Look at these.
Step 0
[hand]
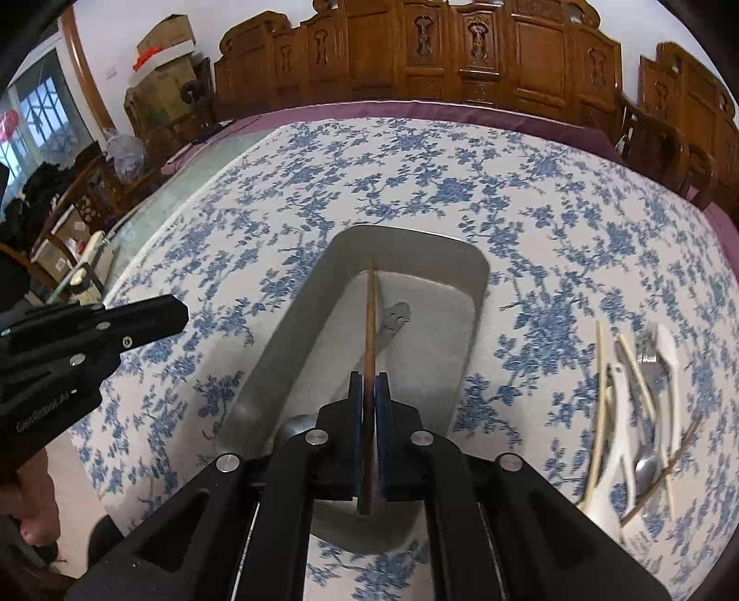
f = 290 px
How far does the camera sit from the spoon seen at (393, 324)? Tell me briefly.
227 mm.

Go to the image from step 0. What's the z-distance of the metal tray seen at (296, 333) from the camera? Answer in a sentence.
It's 201 mm away.

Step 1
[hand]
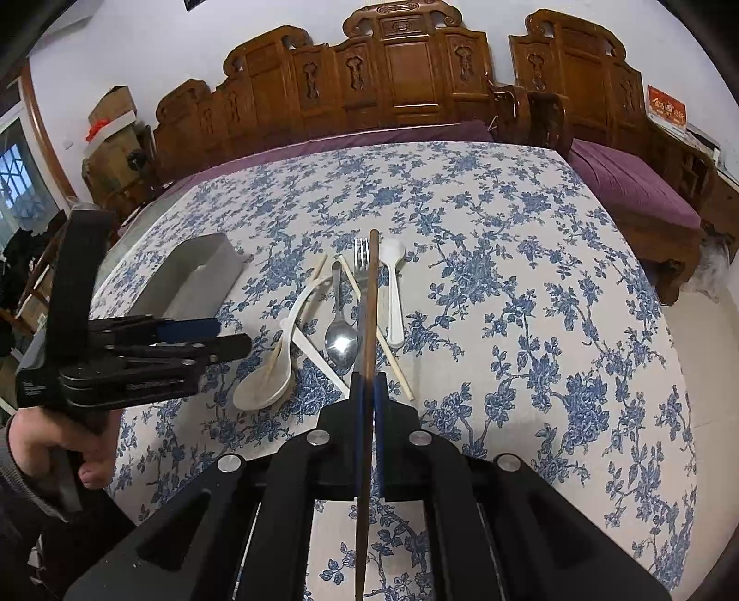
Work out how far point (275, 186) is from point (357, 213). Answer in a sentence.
The distance is about 265 mm.

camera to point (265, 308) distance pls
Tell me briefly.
309 mm or so.

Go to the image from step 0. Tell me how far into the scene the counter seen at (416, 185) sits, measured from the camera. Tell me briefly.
Roughly 337 mm from the viewpoint.

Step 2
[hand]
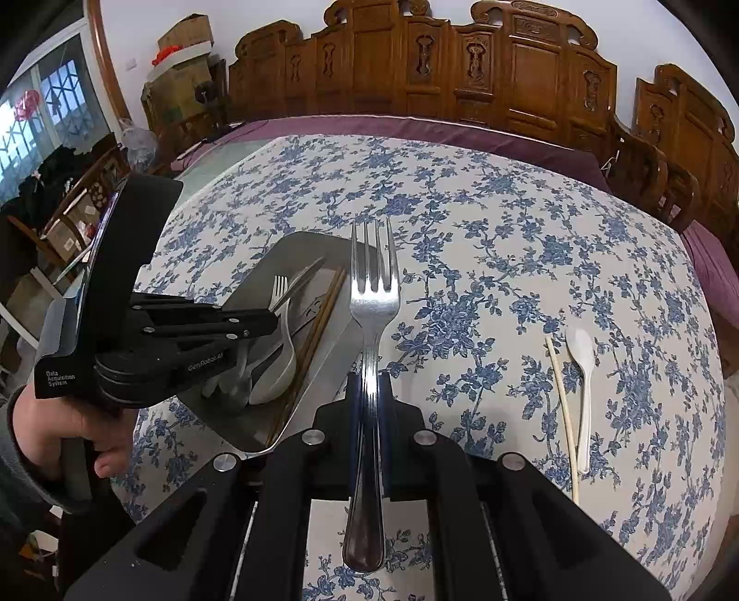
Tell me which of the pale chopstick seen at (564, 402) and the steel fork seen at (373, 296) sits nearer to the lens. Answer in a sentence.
The steel fork sits closer.

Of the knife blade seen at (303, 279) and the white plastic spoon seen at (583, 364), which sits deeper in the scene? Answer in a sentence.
The knife blade is further.

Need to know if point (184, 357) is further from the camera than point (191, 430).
no

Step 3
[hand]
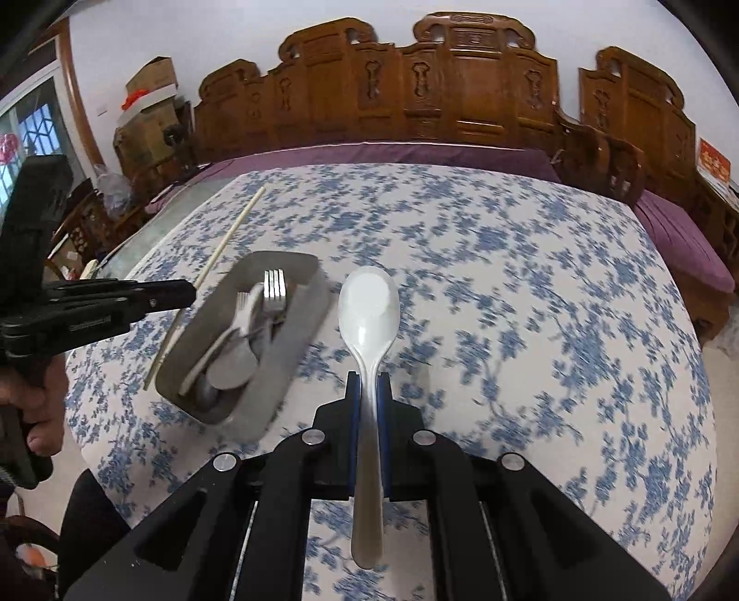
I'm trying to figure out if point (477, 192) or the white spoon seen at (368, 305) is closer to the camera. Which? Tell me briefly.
The white spoon seen at (368, 305), I think.

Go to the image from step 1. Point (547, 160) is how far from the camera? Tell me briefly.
444 mm or so.

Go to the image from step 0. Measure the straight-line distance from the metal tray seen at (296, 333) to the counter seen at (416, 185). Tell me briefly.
~252 mm

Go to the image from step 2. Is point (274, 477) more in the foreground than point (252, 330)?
yes

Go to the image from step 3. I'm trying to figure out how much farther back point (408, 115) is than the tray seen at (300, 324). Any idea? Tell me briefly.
740 mm farther.

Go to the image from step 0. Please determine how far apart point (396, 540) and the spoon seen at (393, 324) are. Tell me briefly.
Close to 163 mm.

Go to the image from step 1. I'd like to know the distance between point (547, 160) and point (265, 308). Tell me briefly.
Estimated: 596 mm.

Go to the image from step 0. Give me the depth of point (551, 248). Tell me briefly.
Close to 248 mm.

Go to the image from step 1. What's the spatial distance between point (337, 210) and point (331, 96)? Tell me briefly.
1045 mm

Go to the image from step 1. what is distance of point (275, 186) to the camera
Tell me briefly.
Roughly 545 mm.

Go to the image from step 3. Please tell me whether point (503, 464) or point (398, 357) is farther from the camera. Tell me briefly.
point (398, 357)

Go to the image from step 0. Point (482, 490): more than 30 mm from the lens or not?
yes

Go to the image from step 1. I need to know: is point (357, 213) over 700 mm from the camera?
no

